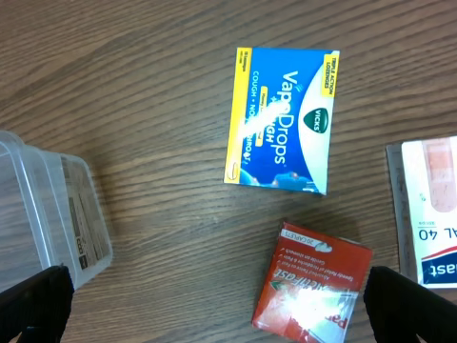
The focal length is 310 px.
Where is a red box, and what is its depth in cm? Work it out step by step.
Position in the image: (319, 265)
Edge pixels: (269, 273), (354, 301)
Apparent span = √((354 − 269)² + (301 − 273)²) = 89 px
True span ≈ 6.6 cm
Distance = focal length × true span ÷ apparent span = 310 × 6.6 ÷ 89 = 23.0 cm
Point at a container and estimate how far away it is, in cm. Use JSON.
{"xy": [9, 220], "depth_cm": 31.2}
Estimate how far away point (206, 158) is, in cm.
28.1
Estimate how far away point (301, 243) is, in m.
0.237
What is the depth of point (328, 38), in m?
0.265
